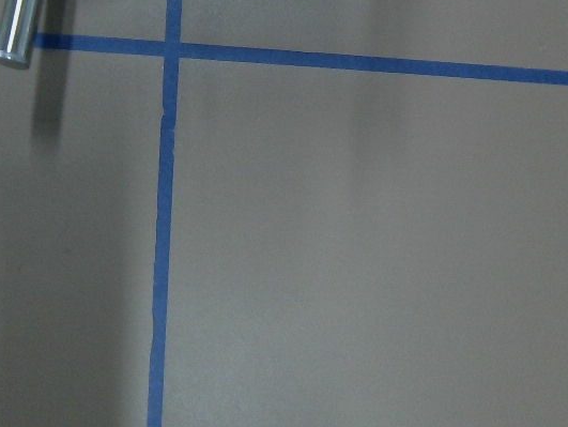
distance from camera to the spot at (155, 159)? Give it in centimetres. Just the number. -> 32.9
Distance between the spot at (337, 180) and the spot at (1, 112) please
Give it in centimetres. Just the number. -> 22.7
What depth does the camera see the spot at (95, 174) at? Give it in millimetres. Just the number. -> 326
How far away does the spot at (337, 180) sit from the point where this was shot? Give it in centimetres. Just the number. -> 34.4
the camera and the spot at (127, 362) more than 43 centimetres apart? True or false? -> false
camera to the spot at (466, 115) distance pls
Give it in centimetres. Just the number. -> 35.2
